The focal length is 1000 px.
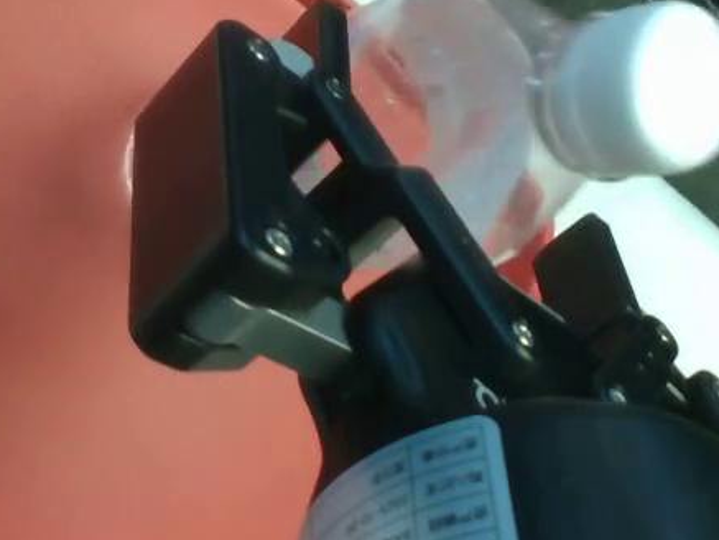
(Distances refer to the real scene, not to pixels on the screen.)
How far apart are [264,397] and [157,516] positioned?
61 millimetres

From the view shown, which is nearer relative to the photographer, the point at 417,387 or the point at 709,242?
the point at 417,387

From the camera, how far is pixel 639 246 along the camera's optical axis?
52.0 cm

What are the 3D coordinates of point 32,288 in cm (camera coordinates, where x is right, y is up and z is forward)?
(-11.2, -0.6, 34.1)

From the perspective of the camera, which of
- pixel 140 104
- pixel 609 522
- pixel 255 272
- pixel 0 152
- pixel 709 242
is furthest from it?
pixel 709 242

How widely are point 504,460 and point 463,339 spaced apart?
0.031 m

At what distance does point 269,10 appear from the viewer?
0.390 m

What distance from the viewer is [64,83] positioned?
345mm

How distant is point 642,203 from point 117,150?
0.284 m

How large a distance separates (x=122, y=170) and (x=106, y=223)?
0.79 inches

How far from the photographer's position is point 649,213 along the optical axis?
1.720 ft

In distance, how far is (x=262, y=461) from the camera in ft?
1.298

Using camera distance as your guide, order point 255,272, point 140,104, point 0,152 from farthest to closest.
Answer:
point 140,104, point 0,152, point 255,272

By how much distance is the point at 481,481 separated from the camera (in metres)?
0.117

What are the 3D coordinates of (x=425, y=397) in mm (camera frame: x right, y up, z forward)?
(9, -17, 136)

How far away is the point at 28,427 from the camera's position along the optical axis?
1.120 ft

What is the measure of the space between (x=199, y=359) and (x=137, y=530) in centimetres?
23.6

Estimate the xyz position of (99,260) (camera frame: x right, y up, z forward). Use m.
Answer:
(-0.093, 0.003, 0.354)

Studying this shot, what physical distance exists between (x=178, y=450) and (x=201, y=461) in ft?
0.036

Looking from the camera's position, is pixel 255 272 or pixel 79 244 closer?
pixel 255 272

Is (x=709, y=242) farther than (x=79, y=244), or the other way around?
(x=709, y=242)

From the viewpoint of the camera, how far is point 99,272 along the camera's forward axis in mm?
354

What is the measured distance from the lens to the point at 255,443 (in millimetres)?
393
